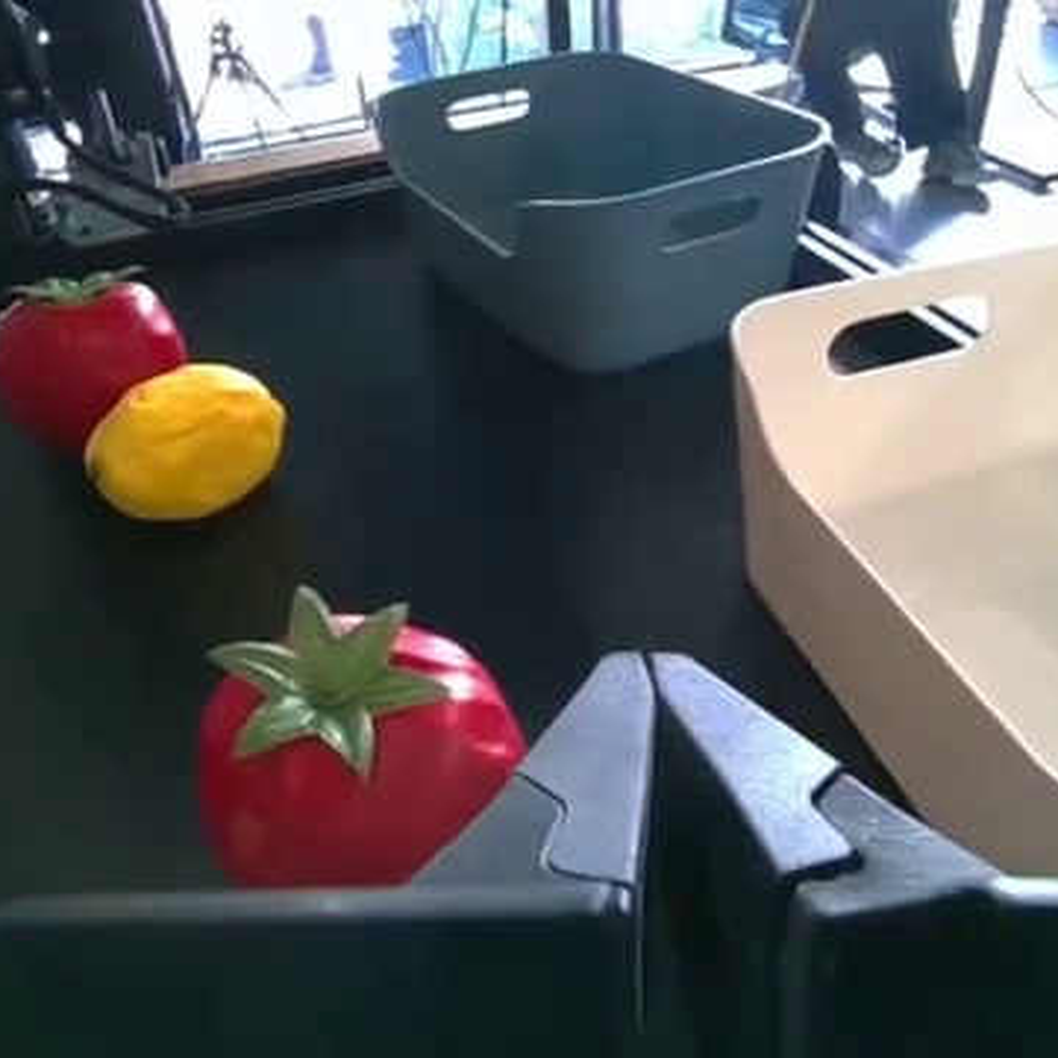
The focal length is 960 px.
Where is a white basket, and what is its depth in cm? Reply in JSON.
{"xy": [1053, 509], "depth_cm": 31.2}
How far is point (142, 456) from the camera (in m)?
0.311
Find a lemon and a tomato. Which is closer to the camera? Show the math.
Lemon: at (183, 451), depth ≈ 31.4 cm
Tomato: at (360, 733), depth ≈ 18.5 cm
Comparison: 18.5 < 31.4
Answer: tomato
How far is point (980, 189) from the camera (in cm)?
268.8
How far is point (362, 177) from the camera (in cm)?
55.4
